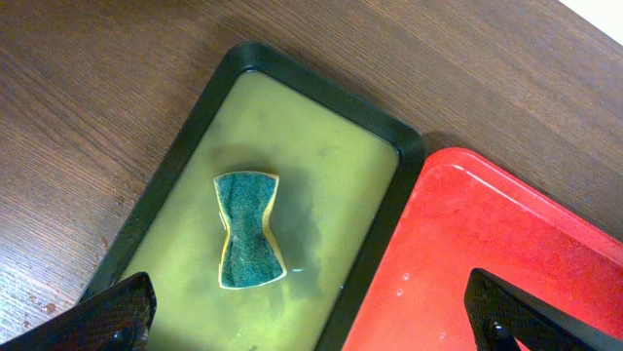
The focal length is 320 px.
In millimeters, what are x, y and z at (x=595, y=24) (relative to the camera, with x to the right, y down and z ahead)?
(336, -181, 374)

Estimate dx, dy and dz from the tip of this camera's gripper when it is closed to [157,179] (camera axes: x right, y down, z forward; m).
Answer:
(-0.118, -0.031, 0.144)

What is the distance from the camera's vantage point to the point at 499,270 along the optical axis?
0.314 meters

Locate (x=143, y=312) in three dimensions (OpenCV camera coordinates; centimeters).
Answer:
(-4.8, 3.9, 8.9)

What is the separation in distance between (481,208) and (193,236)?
0.911ft

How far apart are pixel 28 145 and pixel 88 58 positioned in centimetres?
8.7

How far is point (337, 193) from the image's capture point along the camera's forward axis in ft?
0.964

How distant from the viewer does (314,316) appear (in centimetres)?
27.7

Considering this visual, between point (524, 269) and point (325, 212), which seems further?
point (524, 269)

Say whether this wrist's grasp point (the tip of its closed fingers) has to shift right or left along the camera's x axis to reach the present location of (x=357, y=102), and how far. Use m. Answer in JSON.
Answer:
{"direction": "right", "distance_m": 0.039}

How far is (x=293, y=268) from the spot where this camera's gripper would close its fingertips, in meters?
0.191

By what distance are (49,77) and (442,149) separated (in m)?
0.360

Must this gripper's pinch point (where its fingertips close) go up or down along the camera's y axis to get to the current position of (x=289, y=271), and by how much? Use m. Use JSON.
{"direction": "down", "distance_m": 0.050}

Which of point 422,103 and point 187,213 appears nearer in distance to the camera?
point 187,213

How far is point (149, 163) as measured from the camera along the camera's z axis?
0.271m

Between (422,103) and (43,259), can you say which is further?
(422,103)

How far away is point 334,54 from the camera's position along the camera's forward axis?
317 mm

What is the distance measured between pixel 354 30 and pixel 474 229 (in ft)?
0.773

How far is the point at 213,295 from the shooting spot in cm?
26.5

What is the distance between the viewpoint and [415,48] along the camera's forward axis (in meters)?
0.335

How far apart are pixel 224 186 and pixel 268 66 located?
115mm

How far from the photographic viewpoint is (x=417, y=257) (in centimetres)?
30.0

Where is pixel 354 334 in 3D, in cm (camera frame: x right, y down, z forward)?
(3.7, 14.1, 28.0)

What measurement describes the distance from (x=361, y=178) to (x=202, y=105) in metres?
0.154

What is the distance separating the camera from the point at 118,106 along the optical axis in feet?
0.895
